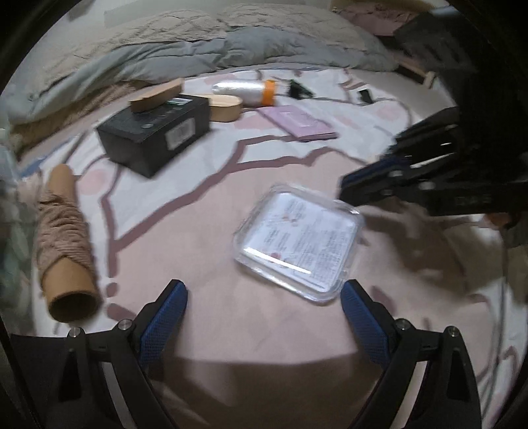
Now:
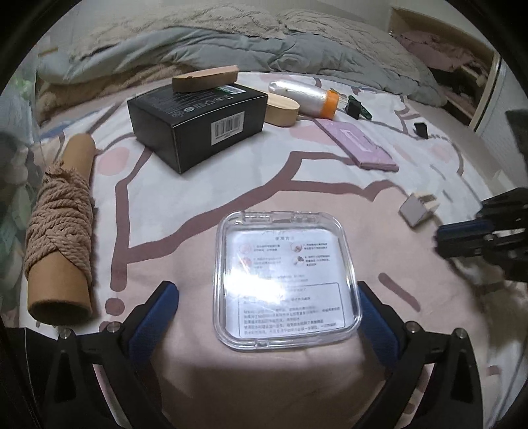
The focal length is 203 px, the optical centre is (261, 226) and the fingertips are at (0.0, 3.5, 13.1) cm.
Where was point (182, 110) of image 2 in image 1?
[142, 127]
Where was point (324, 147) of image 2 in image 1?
[265, 131]
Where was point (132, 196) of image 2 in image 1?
[115, 205]
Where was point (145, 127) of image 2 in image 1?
[115, 148]
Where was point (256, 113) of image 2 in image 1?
[202, 117]
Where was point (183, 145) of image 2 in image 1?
[148, 155]
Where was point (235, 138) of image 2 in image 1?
[190, 140]
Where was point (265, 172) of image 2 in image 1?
[216, 161]
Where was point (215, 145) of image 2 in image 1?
[174, 150]
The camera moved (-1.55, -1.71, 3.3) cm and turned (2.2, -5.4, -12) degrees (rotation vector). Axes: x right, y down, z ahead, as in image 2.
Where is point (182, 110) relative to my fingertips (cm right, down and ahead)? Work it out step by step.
In image 1: (142, 127)
Lens distortion: too large to triangulate
Depth by eye: about 12.3 cm
Right of the camera: about -5.8 cm
Down from the camera: about -8.5 cm
Offset = (right, down, depth) - fingertips = (-5.8, -8.5, 12.3) - (0.0, 3.5, 13.1) = (-5.8, -12.0, -0.8) cm
Would closing now pinch that exact spot? no
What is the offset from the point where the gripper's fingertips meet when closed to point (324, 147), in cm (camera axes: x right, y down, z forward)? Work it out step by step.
In image 1: (265, 131)
Lens distortion: too large to triangulate
Depth by eye: about 18.2 cm
Right of the camera: about 6.2 cm
Down from the camera: about -7.7 cm
Offset = (right, down, depth) - fingertips = (6.2, -7.7, 18.2) - (0.0, 3.5, 13.1) = (6.2, -11.2, 5.1) cm
Would closing now pinch that exact spot? no
